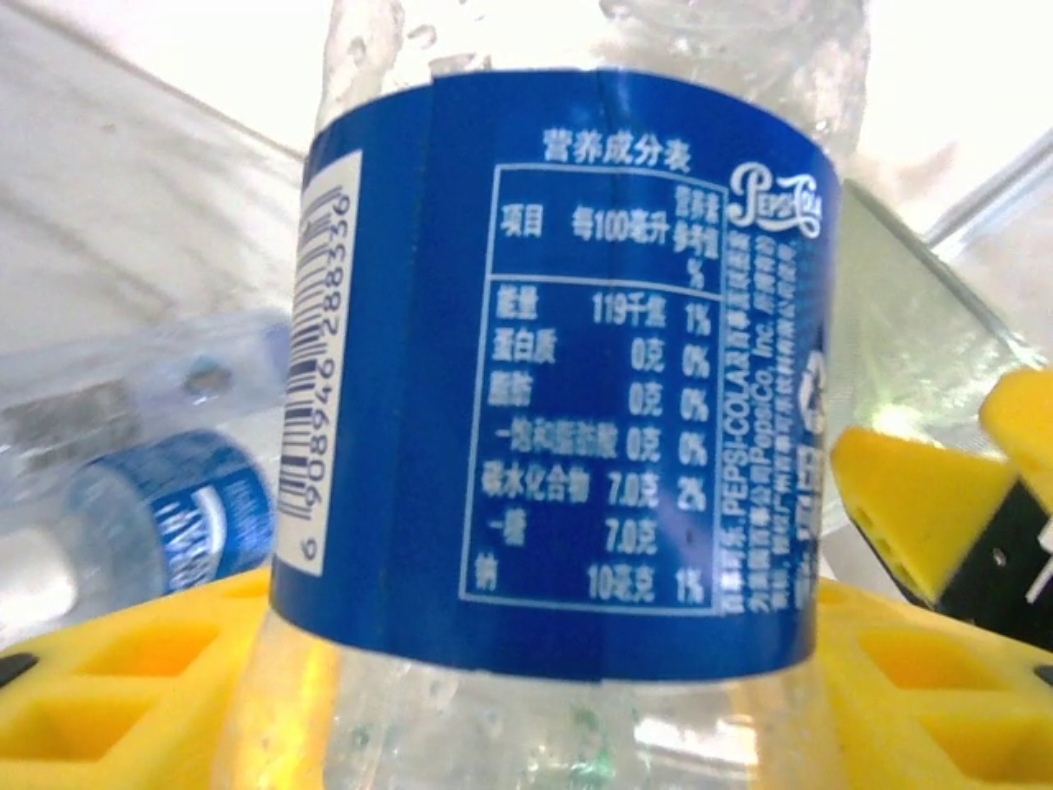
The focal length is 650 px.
- the blue label at <565, 270> physical width: 2.2 in
